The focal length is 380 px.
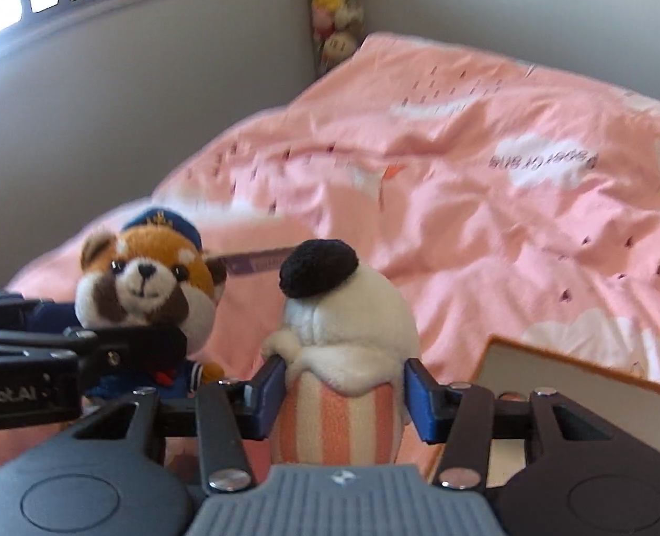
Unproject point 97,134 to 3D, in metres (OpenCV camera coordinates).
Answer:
(-0.824, -0.471, 1.155)

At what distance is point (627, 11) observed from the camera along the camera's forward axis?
1014 millimetres

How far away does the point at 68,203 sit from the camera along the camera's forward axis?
1.15 m

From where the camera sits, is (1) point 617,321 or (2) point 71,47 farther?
(2) point 71,47

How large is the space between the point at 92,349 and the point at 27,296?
8.57 inches

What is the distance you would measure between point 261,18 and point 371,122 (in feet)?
4.32

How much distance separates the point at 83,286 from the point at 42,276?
0.597 feet

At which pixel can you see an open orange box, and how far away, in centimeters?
(614, 381), 20.2 centimeters

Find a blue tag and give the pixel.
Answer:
(259, 264)

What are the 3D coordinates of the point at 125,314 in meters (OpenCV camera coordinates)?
(-0.086, 0.019, 0.148)

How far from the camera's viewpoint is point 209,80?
1458mm

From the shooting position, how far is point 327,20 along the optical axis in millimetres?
1687

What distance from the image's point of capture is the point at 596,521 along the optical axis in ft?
0.13

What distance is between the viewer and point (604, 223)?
407 millimetres

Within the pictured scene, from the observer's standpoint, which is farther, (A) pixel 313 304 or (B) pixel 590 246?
(B) pixel 590 246

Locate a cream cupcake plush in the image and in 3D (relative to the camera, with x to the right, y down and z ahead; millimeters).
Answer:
(346, 329), at (6, 22, 138)

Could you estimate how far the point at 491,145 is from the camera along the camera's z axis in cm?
57.6

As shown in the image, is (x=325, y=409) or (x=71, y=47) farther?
(x=71, y=47)

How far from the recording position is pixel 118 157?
4.144 feet

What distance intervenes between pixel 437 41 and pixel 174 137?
129.7 cm
